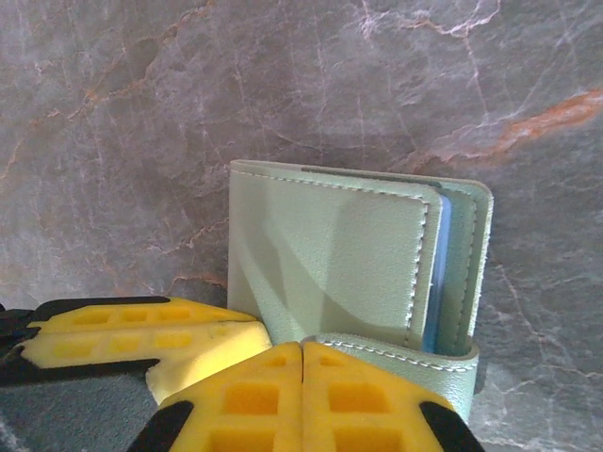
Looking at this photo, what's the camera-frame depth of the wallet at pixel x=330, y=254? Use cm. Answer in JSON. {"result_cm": 10.0}
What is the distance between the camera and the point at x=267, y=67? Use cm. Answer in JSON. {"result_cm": 12.5}
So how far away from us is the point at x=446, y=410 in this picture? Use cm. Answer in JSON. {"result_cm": 6.2}
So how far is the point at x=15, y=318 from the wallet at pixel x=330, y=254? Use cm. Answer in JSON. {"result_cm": 9.4}
